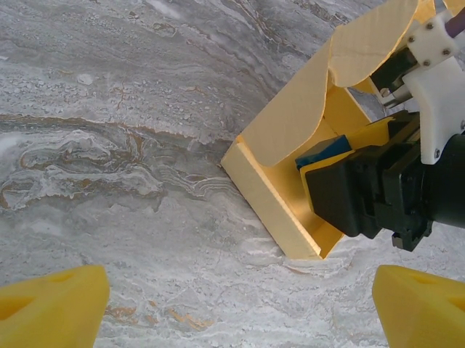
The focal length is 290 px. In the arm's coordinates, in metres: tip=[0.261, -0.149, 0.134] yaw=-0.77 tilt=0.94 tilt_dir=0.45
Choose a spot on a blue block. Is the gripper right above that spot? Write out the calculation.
Blue block: pixel (323, 151)
Going straight down, the gripper lands at: (165, 289)
Error right in the picture ≈ 0.111 m
Error up in the picture ≈ 0.109 m
Picture right, in the arm's axes = (cos(yaw), sin(yaw)) = (cos(-0.77), sin(-0.77)) = (0.718, -0.696)
Picture up, in the arm's axes = (-sin(yaw), cos(yaw)) = (0.696, 0.718)
Move = error right · picture right + error up · picture up = 0.111 · (0.718, -0.696) + 0.109 · (0.696, 0.718) = (0.156, 0.001) m
Goal = tip + move = (0.261, -0.149) + (0.156, 0.001) = (0.417, -0.148) m
Distance to move = √(0.156² + 0.001²) = 0.156 m
Lined up (within 0.02 m)? 0.156 ≥ 0.02, so no
